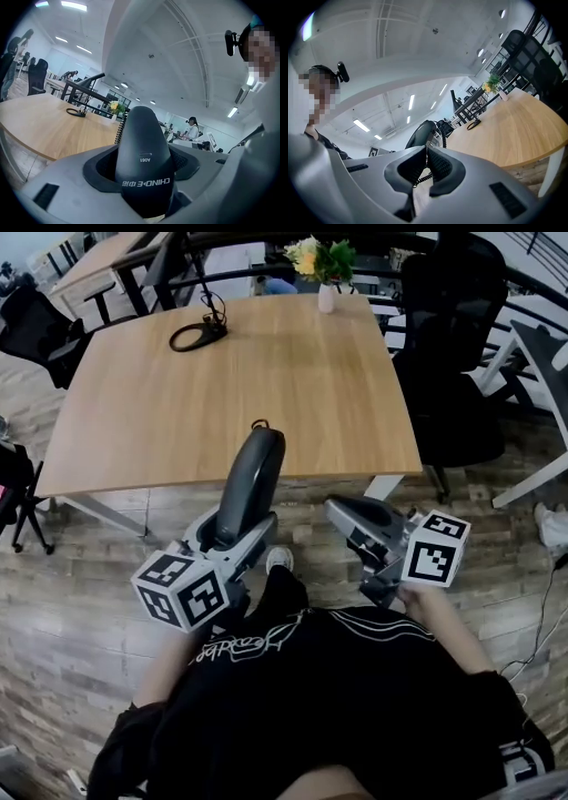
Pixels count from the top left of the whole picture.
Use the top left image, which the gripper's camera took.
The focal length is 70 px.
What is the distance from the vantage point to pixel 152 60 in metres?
2.45

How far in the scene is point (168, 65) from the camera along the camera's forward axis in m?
2.33

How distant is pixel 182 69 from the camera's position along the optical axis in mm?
2196

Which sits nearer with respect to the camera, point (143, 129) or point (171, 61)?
point (143, 129)

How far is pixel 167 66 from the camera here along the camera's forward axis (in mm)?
2411

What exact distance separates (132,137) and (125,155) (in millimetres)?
27

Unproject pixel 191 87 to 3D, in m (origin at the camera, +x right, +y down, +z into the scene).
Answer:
(2.673, -1.274, 2.824)

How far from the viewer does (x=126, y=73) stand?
13.119ft

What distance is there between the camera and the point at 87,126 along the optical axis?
0.46 metres

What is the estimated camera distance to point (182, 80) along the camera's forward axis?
2739 mm

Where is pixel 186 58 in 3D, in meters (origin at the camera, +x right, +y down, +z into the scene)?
(1.597, -1.872, 1.659)

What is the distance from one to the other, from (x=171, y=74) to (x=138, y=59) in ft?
5.63

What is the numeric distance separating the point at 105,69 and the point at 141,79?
2.30m

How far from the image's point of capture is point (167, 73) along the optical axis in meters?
2.82

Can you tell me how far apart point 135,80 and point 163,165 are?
4998 millimetres

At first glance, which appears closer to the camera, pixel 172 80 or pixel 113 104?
pixel 113 104

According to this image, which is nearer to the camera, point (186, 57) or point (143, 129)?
point (143, 129)
